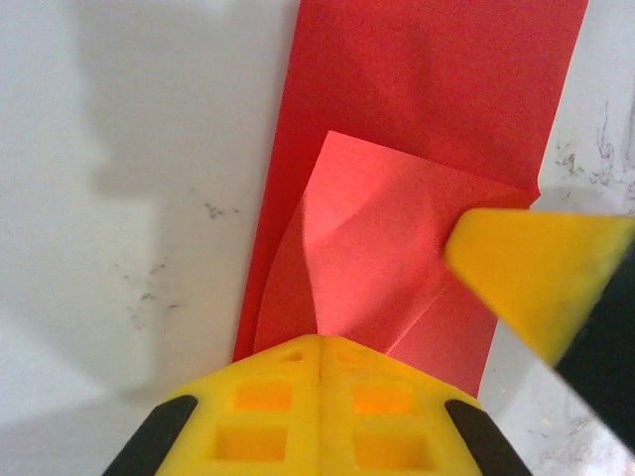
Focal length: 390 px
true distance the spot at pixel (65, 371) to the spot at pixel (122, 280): 18 mm
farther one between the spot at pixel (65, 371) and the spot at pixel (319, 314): the spot at pixel (319, 314)
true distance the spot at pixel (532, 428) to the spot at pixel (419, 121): 161 mm
